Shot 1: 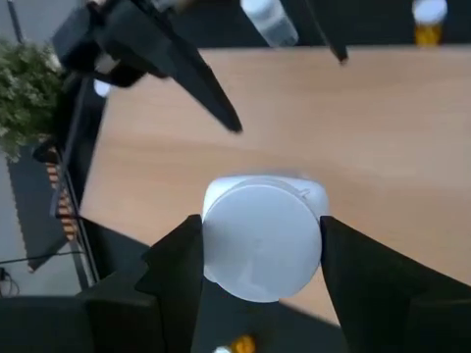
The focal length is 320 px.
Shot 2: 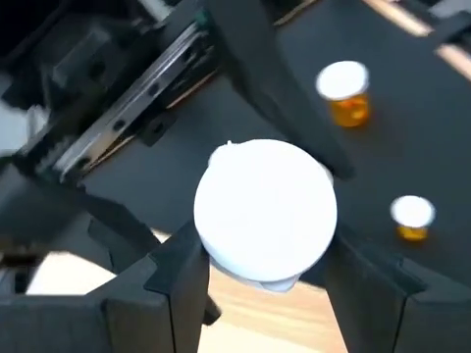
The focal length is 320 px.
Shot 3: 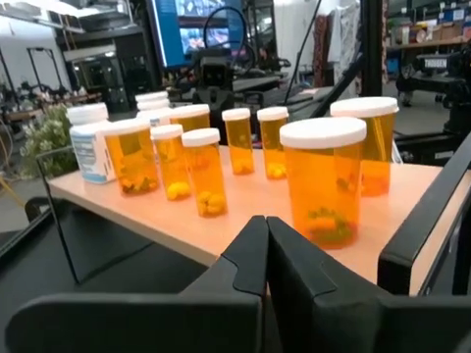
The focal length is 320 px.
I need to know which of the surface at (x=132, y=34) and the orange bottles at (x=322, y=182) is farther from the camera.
surface at (x=132, y=34)

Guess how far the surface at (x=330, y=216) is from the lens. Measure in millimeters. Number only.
173

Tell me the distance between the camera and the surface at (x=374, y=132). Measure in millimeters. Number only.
221

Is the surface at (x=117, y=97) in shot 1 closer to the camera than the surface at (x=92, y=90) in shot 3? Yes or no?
Yes

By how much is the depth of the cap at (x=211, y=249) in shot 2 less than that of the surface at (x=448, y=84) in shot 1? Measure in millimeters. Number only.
115

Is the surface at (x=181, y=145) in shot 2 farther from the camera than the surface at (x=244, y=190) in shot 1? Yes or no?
Yes

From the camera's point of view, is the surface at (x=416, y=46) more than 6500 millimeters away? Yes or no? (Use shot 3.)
No

